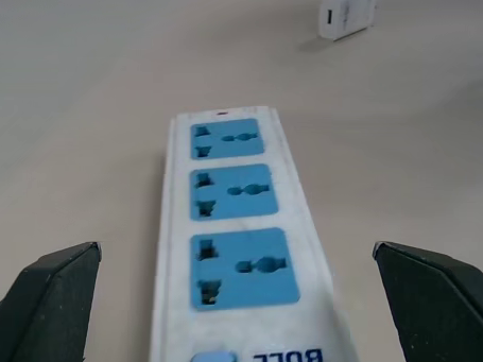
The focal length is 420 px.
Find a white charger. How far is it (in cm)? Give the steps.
Pixel: (347, 7)
Edges: (319, 19), (374, 1)
Apparent span = sqrt((374 - 319)^2 + (19 - 1)^2) = 58 px
Physical span ≈ 4.7 cm
Depth = focal length * physical span / apparent span = 420 * 4.7 / 58 = 34.0 cm
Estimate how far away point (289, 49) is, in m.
0.34
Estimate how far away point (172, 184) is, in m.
0.17
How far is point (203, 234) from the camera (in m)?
0.14
